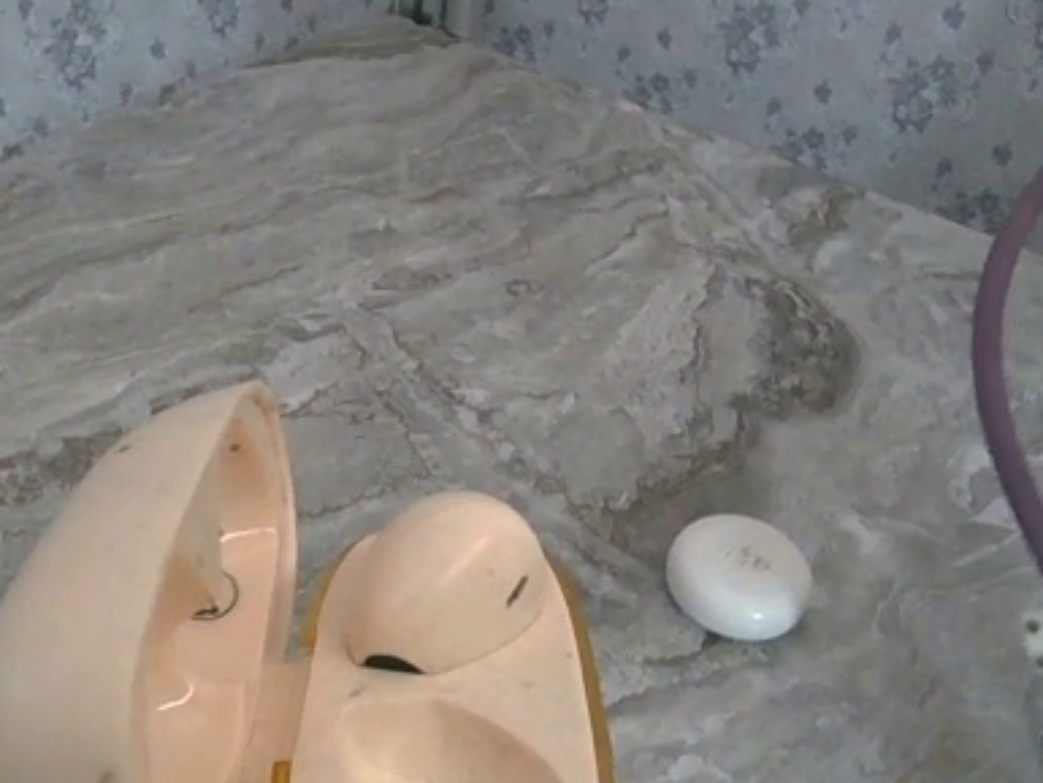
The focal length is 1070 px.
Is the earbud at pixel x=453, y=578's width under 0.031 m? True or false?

True.

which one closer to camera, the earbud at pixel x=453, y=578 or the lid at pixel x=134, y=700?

lid

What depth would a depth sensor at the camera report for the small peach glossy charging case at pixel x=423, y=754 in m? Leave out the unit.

0.073

